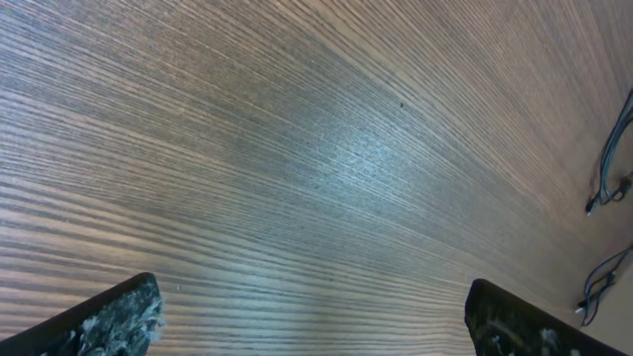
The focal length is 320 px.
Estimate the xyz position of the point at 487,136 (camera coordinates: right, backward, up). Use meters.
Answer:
(0.144, -0.271, 0.035)

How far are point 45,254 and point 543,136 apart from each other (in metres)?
0.395

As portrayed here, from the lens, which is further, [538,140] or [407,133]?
[538,140]

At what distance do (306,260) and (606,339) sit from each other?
840mm

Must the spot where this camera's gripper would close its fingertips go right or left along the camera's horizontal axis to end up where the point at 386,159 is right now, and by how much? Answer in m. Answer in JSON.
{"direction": "right", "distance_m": 0.050}

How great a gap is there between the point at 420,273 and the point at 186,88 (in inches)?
10.34

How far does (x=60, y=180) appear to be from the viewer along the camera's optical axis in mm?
140

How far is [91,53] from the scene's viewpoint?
0.127 meters

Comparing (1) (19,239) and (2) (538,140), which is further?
(2) (538,140)

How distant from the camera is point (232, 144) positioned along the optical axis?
170mm

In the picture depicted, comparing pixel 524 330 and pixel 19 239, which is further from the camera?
pixel 19 239

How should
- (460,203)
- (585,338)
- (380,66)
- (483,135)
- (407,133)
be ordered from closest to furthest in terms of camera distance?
(585,338) < (380,66) < (407,133) < (483,135) < (460,203)

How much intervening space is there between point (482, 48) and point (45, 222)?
10.95 inches

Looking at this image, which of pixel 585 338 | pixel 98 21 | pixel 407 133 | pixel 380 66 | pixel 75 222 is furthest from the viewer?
pixel 407 133

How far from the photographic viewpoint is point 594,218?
47.2cm

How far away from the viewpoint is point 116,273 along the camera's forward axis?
0.169 meters

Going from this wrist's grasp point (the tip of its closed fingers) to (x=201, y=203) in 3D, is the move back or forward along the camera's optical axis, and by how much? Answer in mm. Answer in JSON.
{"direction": "forward", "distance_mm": 80}

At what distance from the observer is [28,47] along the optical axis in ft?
0.388

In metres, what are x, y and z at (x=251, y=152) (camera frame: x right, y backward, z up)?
(-0.036, -0.177, 0.014)

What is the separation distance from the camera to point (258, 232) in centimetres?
20.1

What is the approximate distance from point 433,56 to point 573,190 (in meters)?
0.322

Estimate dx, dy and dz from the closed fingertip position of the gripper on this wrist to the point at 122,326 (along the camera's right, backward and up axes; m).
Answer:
(-0.047, 0.017, -0.003)

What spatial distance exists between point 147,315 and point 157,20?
0.115 m

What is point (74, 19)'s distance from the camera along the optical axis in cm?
12.1

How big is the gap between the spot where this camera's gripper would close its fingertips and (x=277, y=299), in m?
0.150

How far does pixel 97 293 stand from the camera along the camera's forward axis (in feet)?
0.552

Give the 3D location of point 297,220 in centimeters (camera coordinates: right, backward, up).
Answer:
(-1.3, -21.1, -2.7)
